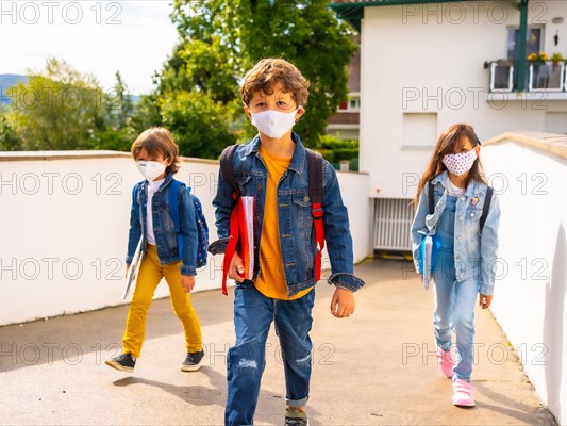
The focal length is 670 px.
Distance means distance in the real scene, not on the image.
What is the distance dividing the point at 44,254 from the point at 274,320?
3656mm

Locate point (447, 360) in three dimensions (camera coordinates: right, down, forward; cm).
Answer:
(118, 106, 481)

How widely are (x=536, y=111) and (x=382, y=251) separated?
22.2 feet

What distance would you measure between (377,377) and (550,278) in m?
1.40

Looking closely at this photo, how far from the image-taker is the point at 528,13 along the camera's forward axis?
802 inches

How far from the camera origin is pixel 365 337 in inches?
244

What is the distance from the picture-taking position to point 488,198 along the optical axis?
14.5 ft

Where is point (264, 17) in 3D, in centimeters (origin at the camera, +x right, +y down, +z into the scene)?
(-64, -655, 2253)

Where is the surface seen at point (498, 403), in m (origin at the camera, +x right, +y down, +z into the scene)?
(1.40, 1.23, 4.34)

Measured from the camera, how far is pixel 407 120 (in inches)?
856

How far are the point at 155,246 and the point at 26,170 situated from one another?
2040 millimetres

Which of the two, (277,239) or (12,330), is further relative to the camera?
(12,330)

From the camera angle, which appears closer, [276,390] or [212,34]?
[276,390]

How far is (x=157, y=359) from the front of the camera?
17.2 ft

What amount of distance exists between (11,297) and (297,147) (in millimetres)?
3823

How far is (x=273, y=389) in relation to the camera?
4552 millimetres

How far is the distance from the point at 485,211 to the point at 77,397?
9.54 ft

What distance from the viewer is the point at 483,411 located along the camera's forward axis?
164 inches

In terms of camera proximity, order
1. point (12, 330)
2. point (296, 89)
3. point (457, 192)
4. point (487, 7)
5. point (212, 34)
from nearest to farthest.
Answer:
point (296, 89) < point (457, 192) < point (12, 330) < point (487, 7) < point (212, 34)

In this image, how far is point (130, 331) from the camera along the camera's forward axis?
479cm

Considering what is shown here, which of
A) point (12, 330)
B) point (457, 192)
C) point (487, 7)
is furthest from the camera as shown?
point (487, 7)

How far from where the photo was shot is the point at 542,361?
4.36m

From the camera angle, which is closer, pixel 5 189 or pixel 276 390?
pixel 276 390
